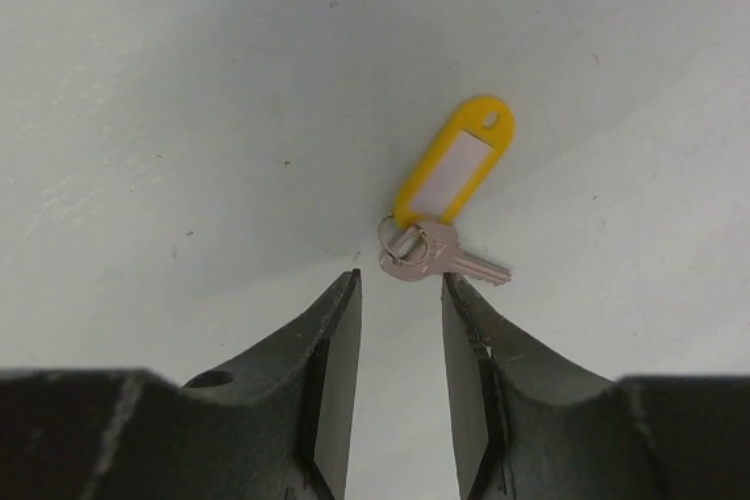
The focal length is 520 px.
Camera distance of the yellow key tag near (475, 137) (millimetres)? 148 mm or so.
